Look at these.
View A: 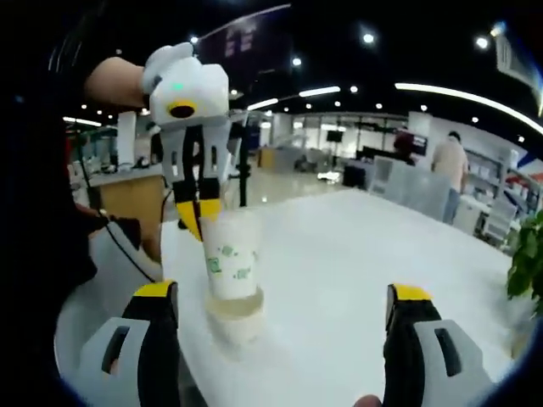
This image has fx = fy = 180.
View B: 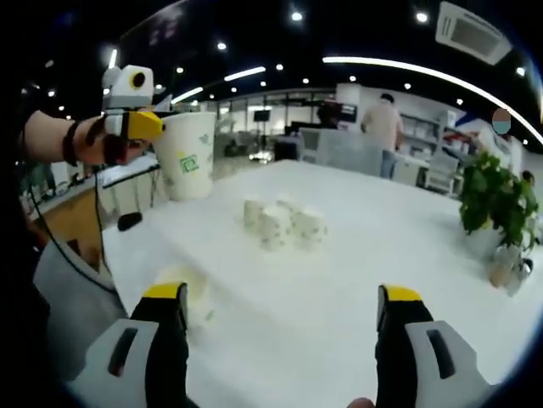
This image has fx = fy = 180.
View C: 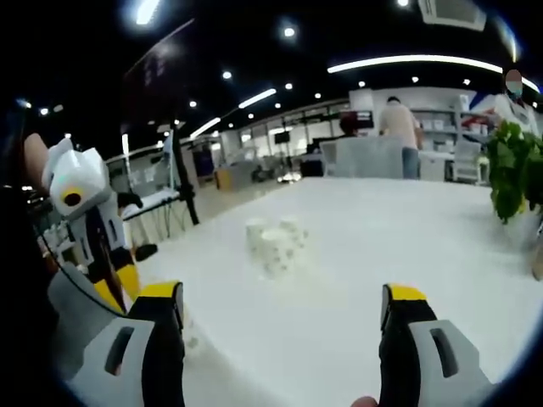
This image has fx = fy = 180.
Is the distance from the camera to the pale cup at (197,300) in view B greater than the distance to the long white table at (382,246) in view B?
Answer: no
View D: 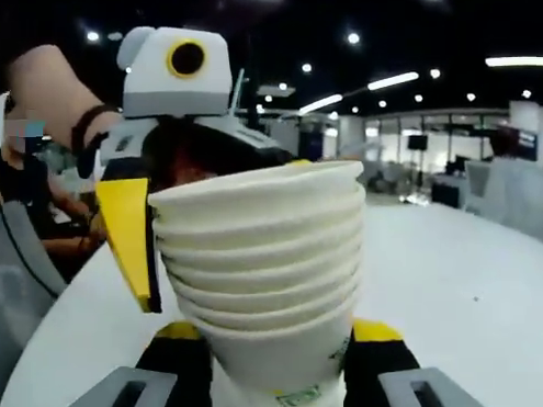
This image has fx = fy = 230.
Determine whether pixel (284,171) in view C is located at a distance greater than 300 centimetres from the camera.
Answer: yes
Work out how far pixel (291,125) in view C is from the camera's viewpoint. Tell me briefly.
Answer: Estimated at 544.4 centimetres.
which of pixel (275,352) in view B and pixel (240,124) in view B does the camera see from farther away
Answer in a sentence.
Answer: It's pixel (240,124) in view B.
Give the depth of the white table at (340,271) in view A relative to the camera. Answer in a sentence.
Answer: I'd say 39.6 centimetres.
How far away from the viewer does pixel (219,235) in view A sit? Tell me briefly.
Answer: Around 16.0 centimetres.
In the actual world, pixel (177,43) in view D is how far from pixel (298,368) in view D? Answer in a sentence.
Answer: My estimate is 17.7 centimetres.
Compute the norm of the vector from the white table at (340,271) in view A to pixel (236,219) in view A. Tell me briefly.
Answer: Roughly 32.9 centimetres in a straight line.
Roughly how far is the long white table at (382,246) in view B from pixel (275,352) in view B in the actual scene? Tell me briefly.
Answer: Roughly 33.7 centimetres.
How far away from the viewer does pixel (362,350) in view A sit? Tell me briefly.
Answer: 19.6 centimetres from the camera.
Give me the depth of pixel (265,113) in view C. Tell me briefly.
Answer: Maybe 553.5 centimetres.
